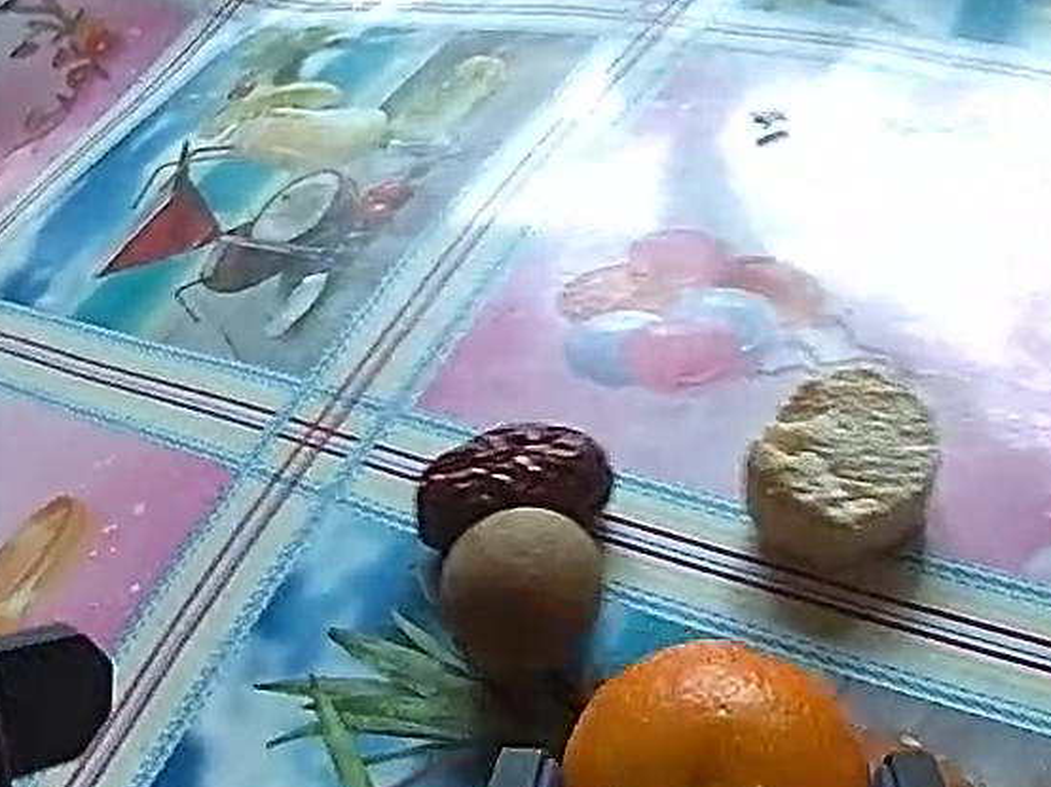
Taking the red date as the reference point, is the pale cut round to the right or to the left in the picture?

right

The brown round fruit at (520,590) doesn't move. Which way, right or left, does the pale cut round need to travel in the image to reach it?

left

Is the pale cut round wider than 0.047 meters in width? (yes/no)

no

